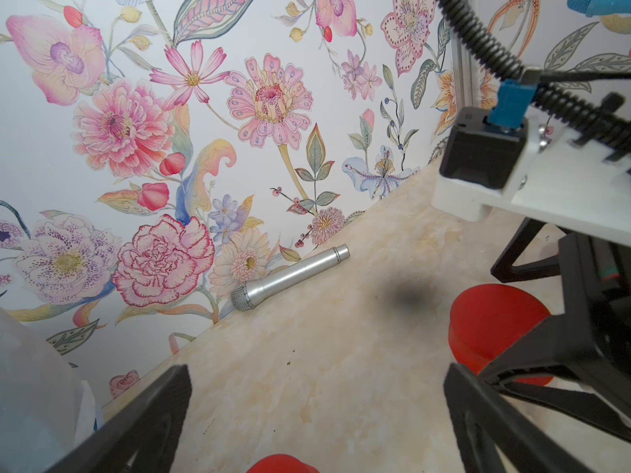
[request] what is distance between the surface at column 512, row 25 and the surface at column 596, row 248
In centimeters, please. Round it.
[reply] 65 centimeters
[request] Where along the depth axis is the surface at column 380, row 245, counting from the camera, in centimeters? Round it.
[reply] 51 centimeters
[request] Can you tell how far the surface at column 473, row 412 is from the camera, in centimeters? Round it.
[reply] 8 centimeters
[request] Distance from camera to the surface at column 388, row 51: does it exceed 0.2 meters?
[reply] yes
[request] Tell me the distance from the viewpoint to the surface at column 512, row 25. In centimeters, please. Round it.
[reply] 53 centimeters
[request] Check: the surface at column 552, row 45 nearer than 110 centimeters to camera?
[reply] yes
